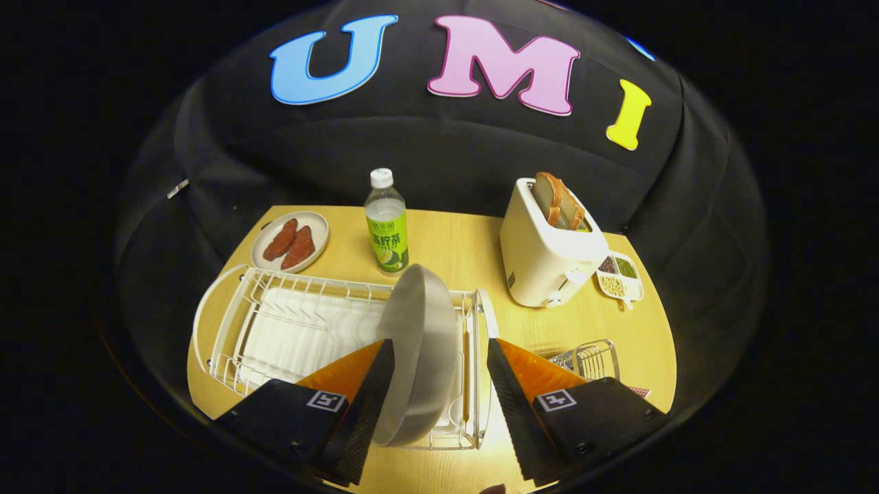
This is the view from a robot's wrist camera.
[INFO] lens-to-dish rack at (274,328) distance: 26.6 cm
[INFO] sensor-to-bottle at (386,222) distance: 28.1 cm
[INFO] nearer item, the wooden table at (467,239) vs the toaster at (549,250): the toaster
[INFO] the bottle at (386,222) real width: 5.3 cm
